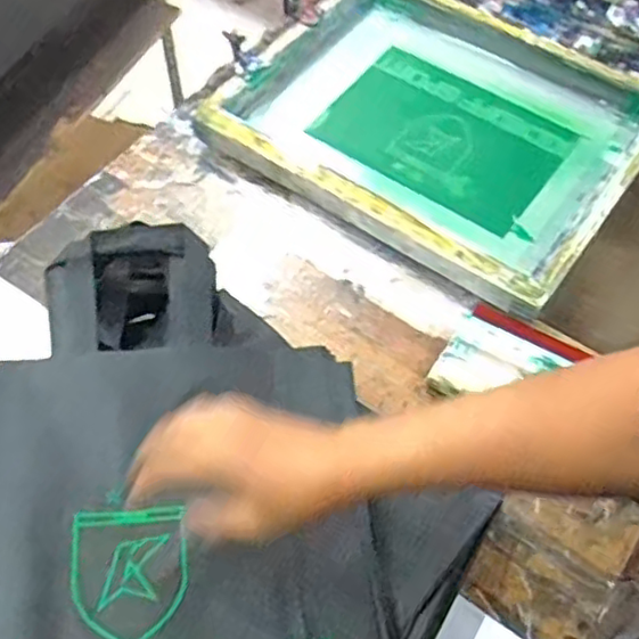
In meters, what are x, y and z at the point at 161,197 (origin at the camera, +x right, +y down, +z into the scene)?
(-0.200, -0.153, 0.909)

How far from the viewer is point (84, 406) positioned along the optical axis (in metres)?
0.651

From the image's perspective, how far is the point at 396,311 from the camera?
821mm

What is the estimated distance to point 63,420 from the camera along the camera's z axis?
2.097 feet

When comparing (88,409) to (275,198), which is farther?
(275,198)

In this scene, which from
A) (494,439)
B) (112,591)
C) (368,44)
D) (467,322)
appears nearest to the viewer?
(494,439)

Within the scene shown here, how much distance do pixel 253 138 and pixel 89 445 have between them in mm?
452

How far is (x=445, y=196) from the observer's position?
0.898 metres

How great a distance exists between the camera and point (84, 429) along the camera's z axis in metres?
0.641

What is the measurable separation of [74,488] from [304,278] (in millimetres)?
353

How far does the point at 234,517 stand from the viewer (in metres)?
0.497

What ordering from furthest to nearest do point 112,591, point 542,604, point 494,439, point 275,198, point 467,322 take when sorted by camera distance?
point 275,198 > point 467,322 > point 542,604 > point 112,591 > point 494,439

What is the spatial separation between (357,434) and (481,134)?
60.0 cm

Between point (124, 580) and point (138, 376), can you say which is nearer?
point (124, 580)

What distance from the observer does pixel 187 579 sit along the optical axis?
57.8 centimetres

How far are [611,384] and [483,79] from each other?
2.351 ft

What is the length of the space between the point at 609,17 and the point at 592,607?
0.857 m

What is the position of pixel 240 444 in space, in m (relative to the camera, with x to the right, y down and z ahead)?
(-0.054, 0.087, 0.493)

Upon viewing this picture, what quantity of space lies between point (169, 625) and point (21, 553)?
5.30 inches

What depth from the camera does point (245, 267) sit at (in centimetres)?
84.8

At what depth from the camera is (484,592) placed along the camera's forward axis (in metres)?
0.652

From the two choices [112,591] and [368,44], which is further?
[368,44]

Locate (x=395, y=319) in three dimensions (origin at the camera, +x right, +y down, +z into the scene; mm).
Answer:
(87, 0, 817)
